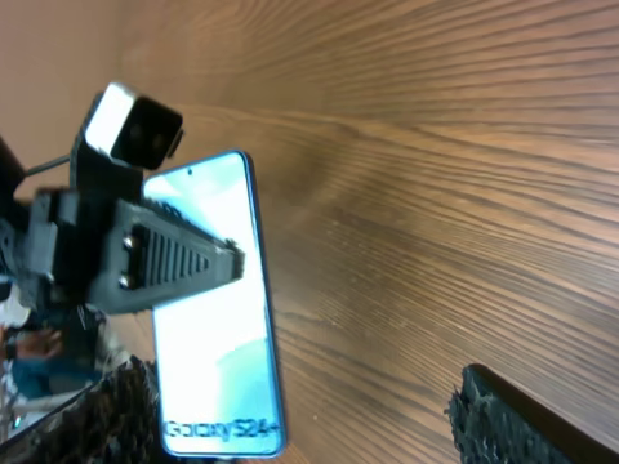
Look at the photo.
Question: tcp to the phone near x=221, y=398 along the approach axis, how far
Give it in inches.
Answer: Roughly 3.4 inches

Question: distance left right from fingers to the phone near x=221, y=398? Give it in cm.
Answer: Left by 4.8 centimetres

